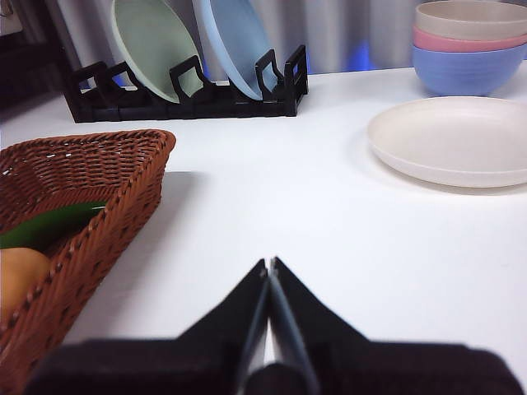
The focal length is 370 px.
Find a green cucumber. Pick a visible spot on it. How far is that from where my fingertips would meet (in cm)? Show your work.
Where the fingertips would meet: pixel (273, 285), depth ≈ 12.3 cm
Green cucumber: pixel (49, 225), depth ≈ 31.5 cm
Ahead = object depth − fingertip depth = 31.5 − 12.3 = 19.2 cm
Right of the fingertips ≈ -18.7 cm
Down from the fingertips ≈ -0.5 cm
Total distance = √(ahead² + right² + down²) = √(19.2² + (-18.7)² + (-0.5)²) = 26.8 cm
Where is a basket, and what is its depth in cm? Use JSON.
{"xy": [91, 182], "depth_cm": 41.0}
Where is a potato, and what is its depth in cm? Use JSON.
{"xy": [18, 276], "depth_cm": 22.3}
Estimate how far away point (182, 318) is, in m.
0.257
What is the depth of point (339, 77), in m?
0.712
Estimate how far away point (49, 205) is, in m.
0.392
